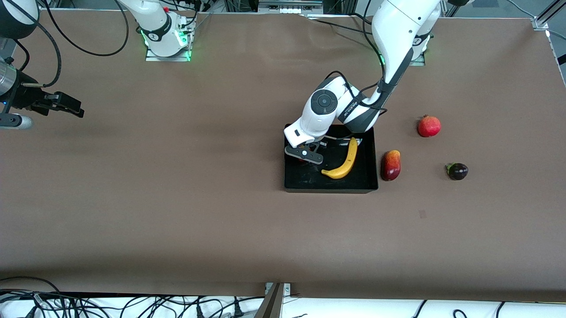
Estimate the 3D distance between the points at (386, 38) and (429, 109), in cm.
62.2
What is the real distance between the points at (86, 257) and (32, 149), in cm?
49.7
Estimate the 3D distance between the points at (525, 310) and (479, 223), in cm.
29.9
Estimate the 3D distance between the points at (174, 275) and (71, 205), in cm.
47.6
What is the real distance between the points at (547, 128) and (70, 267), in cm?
185.6
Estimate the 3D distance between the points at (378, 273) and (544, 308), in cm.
55.8
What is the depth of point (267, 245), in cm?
100.7
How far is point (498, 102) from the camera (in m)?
1.188
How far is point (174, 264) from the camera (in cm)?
98.6
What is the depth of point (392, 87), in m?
0.727
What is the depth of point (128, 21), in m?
1.314
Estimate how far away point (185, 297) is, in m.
0.964
